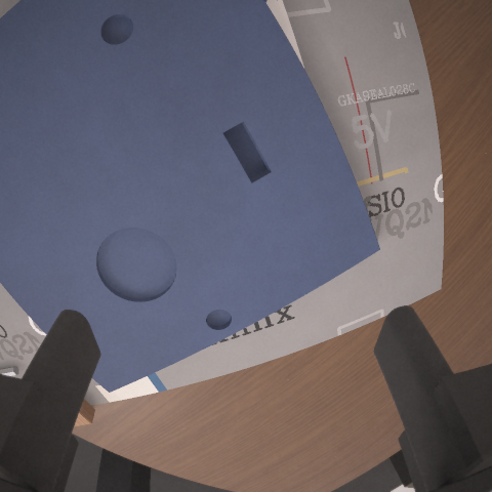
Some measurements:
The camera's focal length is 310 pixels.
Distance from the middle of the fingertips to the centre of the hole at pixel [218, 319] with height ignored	4.1 centimeters
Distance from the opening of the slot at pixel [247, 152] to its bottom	0.8 centimeters
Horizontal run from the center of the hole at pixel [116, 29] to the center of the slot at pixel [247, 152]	8.3 centimeters
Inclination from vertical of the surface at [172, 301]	90°
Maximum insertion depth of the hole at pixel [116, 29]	0.4 centimeters
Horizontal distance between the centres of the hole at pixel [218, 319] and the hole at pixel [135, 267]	5.4 centimeters
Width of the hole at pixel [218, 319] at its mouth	1.4 centimeters
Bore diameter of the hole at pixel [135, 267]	4.2 centimeters
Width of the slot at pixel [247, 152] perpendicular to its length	1.1 centimeters
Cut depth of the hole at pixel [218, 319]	0.4 centimeters
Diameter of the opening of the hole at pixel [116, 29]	1.5 centimeters
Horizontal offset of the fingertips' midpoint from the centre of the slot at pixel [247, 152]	5.0 centimeters
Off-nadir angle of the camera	25°
